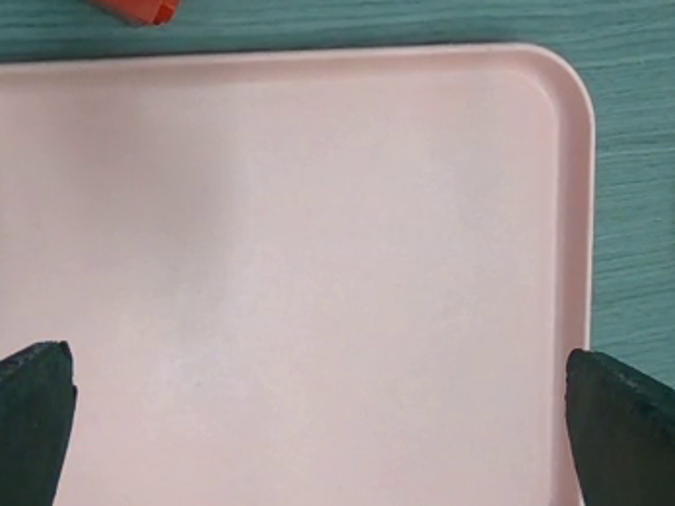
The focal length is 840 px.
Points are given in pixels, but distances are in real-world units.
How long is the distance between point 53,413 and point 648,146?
27.5 centimetres

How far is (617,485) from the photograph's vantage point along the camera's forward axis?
0.402 feet

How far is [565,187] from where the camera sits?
32.6 cm

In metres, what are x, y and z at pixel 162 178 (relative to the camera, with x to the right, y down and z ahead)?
(-0.057, -0.024, 0.273)

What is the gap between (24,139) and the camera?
0.839ft

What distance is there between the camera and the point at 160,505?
0.29 meters

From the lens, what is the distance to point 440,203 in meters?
0.31

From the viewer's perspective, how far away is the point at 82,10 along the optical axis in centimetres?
25.6

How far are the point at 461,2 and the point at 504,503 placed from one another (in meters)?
0.20

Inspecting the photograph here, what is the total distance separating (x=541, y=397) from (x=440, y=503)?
59 mm

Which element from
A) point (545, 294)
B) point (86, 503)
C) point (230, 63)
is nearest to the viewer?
point (230, 63)

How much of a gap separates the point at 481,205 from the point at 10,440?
0.739ft

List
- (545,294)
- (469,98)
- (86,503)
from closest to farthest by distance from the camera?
1. (86,503)
2. (469,98)
3. (545,294)

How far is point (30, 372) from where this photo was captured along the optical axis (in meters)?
0.13

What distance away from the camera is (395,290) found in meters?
0.31

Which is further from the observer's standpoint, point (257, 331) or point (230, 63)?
point (257, 331)

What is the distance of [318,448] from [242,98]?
131 millimetres

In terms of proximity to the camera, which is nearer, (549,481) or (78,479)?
(78,479)

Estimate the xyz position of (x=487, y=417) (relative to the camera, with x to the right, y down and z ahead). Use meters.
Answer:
(0.060, 0.066, 0.337)

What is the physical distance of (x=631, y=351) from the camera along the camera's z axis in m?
0.36

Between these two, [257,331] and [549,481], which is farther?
[549,481]

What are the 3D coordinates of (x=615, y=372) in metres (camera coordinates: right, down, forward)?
(0.042, 0.018, 0.127)

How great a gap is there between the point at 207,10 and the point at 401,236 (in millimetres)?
104
